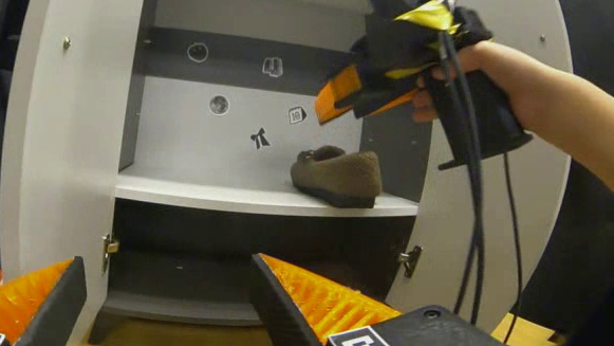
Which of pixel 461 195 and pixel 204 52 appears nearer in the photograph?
pixel 461 195

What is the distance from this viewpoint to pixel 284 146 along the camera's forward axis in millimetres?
796

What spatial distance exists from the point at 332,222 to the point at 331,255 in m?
0.105

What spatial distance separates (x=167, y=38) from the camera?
0.659 m

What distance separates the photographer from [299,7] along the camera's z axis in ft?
2.398

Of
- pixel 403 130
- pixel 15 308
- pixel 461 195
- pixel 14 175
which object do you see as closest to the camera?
pixel 15 308

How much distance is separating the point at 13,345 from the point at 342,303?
4.40 inches

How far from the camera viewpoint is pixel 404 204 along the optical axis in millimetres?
606

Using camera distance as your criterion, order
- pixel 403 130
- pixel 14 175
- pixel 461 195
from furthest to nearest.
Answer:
pixel 403 130 > pixel 461 195 > pixel 14 175

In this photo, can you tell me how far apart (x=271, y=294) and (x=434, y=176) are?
19.21 inches

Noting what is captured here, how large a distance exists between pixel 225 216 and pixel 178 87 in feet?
1.162

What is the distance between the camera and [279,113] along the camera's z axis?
774 millimetres

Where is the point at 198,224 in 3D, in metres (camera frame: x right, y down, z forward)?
(-0.242, 0.140, 0.744)

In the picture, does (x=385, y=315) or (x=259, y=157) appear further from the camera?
(x=259, y=157)

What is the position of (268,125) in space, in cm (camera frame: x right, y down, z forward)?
(-8.7, -12.4, 77.4)

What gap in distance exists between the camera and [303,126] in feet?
2.618

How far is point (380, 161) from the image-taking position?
75.9 centimetres

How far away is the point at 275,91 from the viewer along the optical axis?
2.493 ft

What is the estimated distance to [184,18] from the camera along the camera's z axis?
2.163 feet

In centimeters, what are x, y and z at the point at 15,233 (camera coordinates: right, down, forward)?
(-16.1, 5.0, 14.0)

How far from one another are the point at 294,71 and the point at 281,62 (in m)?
0.038

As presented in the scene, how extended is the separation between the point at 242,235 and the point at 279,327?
67.6 cm

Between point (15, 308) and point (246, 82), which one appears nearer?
point (15, 308)
